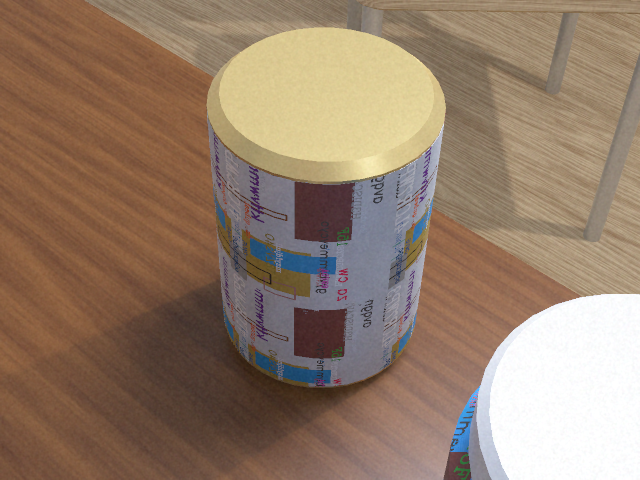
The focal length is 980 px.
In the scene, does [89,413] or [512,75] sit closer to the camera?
[89,413]

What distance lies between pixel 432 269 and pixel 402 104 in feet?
0.383

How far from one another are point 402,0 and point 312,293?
3.237 ft

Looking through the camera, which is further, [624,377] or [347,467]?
[347,467]

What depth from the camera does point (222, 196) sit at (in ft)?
1.014

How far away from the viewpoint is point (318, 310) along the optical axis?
32.0cm

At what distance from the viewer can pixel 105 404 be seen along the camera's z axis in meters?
0.351

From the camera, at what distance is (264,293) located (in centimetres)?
32.2

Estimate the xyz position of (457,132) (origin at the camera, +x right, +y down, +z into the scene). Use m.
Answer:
(0.247, -0.193, 1.758)

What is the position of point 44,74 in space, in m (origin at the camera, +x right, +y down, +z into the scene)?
(-0.135, -0.081, 0.482)

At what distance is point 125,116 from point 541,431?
33.2cm

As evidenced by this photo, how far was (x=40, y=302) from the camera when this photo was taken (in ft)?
1.255

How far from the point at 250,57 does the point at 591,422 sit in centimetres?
18.1

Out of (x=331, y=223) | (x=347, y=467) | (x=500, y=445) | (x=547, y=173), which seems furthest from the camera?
(x=547, y=173)

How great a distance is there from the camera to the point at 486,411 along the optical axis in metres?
0.172

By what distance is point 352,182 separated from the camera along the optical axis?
0.280 meters

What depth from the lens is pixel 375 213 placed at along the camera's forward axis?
0.292 m
